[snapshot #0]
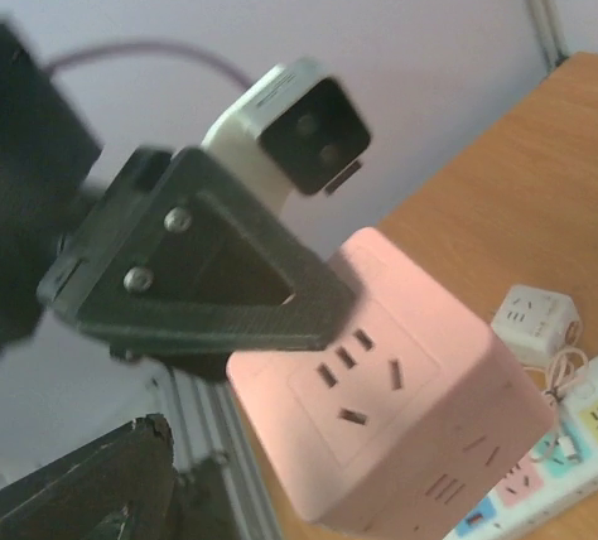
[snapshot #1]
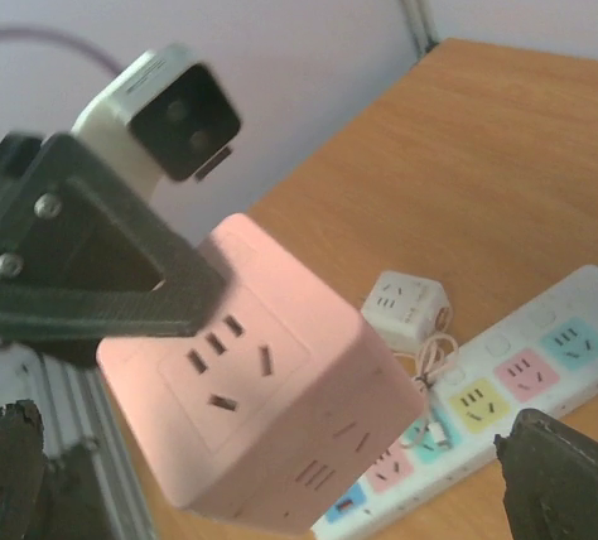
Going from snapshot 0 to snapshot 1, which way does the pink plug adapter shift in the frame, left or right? Left.
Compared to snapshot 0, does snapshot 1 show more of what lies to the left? No.
